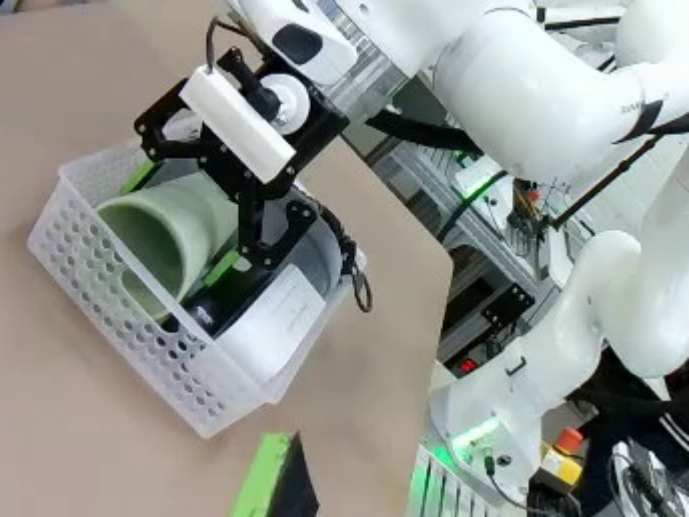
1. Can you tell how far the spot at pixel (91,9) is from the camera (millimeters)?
Roughly 781 mm.
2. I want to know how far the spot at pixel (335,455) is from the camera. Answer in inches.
Roughly 24.2 in.
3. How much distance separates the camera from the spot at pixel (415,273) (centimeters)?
Roughly 101.6 cm.
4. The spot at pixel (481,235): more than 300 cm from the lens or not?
No.
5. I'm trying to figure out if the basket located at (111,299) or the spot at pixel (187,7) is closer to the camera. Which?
The basket located at (111,299).
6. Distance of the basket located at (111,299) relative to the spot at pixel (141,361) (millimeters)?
Roughly 51 mm.
